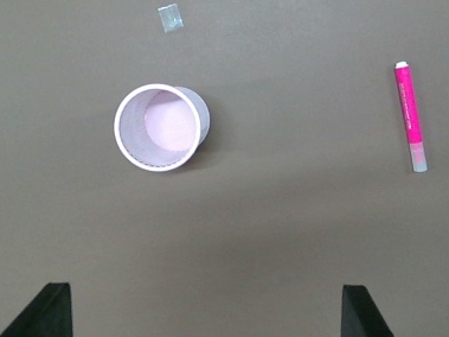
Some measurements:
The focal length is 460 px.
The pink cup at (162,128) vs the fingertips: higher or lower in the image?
higher
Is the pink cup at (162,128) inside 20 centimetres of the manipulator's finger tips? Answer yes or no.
no
